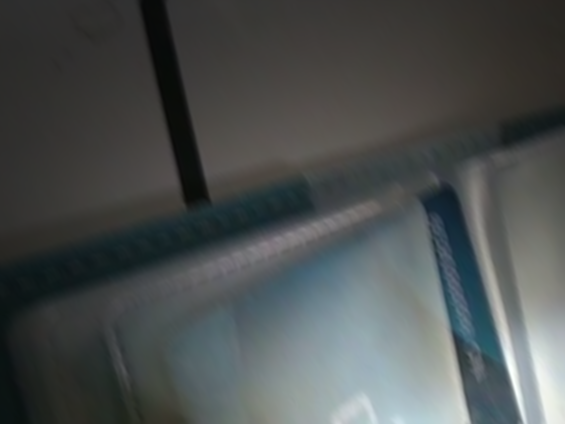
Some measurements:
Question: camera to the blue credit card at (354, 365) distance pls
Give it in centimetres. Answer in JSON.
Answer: {"answer_cm": 10.2}

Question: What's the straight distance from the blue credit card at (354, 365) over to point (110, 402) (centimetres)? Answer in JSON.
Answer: {"answer_cm": 3.5}

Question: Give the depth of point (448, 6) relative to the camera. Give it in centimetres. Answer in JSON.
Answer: {"answer_cm": 13.1}

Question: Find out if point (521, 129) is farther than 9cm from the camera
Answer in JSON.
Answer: {"answer": true}

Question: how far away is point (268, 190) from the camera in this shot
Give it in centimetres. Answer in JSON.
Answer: {"answer_cm": 10.5}

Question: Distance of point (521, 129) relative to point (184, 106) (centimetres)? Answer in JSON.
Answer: {"answer_cm": 6.7}

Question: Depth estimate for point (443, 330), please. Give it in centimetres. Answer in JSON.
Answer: {"answer_cm": 11.2}

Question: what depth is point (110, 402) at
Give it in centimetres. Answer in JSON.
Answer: {"answer_cm": 8.4}

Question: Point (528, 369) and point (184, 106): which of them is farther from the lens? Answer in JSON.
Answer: {"answer": "point (528, 369)"}

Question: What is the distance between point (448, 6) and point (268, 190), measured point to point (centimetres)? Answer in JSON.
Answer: {"answer_cm": 5.3}

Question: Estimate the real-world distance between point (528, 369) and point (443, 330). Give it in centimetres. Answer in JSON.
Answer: {"answer_cm": 2.7}

